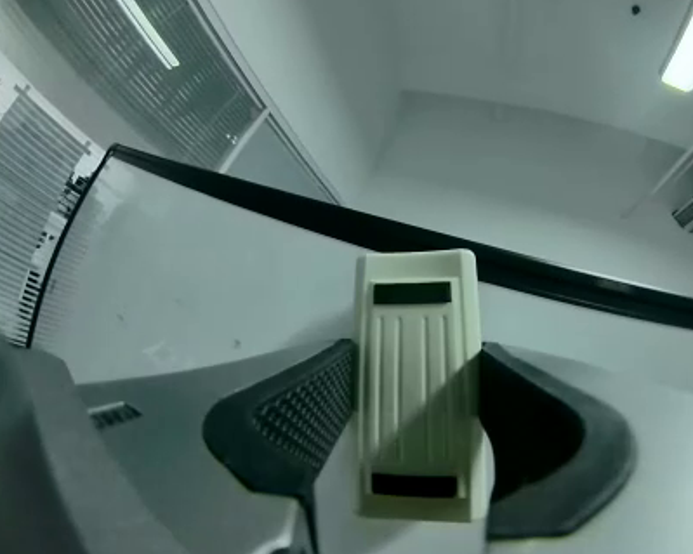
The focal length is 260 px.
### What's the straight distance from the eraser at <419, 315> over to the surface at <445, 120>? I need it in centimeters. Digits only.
264.1

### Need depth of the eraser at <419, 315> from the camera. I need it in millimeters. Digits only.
98

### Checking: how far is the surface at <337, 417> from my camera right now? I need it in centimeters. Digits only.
9.6

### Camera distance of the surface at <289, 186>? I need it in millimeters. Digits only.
1644

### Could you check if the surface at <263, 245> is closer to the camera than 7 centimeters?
No

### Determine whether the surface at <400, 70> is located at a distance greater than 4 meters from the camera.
No

